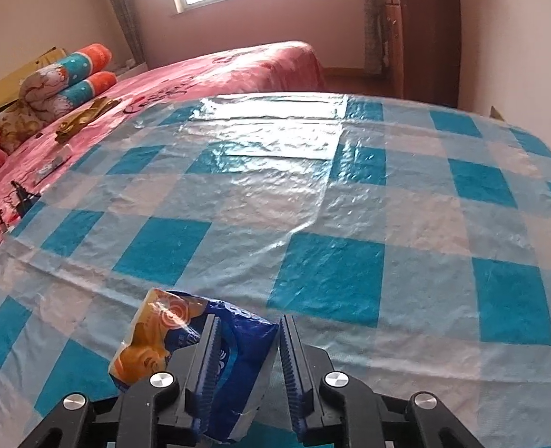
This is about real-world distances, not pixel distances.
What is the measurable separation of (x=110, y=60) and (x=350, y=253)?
247.1cm

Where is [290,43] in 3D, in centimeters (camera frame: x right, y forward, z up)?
(9.7, 137.0, 97.8)

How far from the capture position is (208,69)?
3.601ft

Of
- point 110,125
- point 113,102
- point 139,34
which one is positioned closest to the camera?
point 110,125

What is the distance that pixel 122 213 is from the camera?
22.2cm

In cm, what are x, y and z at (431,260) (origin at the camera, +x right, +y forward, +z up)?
(8.9, 15.0, -1.9)

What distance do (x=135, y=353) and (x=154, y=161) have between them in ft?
0.736

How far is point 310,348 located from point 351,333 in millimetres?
47

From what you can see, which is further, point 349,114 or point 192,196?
point 349,114

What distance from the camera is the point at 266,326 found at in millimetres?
111

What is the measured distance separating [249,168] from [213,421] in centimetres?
19.1

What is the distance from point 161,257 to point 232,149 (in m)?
0.133

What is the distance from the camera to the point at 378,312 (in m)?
0.133

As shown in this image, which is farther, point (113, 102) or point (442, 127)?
point (113, 102)

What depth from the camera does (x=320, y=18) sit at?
1984 mm

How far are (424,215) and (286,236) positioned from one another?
93 mm

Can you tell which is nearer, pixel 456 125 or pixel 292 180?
pixel 292 180

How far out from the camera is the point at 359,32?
6.456ft

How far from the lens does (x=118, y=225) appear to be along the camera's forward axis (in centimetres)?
21.2

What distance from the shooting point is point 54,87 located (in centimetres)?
135.9

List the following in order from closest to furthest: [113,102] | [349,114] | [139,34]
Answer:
[349,114] → [113,102] → [139,34]

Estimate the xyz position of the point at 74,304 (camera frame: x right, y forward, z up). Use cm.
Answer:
(-13.5, 15.8, -5.2)

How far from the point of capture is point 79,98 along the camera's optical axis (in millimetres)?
1546
